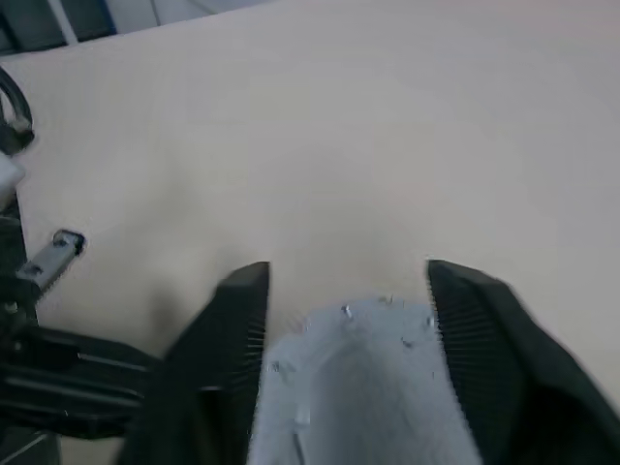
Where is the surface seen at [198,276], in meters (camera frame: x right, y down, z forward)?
(-0.058, 0.023, 0.203)

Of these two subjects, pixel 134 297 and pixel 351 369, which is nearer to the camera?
pixel 351 369

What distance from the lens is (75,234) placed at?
0.545 ft

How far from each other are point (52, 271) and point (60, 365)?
1.58 inches

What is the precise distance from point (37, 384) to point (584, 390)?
147 mm

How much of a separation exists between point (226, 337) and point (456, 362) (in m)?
0.050

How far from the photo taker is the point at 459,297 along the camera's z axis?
0.082m

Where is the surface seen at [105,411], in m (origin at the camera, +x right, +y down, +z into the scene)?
(-0.065, 0.057, 0.121)

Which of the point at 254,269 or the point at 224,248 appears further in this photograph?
the point at 224,248

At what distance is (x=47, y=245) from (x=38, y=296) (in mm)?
27

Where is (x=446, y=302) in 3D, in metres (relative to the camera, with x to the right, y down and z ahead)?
(0.032, 0.016, 0.088)

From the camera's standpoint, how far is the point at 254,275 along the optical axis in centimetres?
8.7

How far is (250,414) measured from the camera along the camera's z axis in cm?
7.2

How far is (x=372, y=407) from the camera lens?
0.373 ft

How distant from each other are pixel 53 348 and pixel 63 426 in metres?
0.027

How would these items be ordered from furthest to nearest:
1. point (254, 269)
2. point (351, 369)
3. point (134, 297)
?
point (134, 297), point (351, 369), point (254, 269)

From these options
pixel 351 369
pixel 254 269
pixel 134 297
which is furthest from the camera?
pixel 134 297

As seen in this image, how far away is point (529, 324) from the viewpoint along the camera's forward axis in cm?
6.6

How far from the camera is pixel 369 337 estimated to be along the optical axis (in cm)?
13.0

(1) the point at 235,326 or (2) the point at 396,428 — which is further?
(2) the point at 396,428

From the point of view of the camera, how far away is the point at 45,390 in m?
0.121

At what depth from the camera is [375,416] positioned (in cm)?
11.2
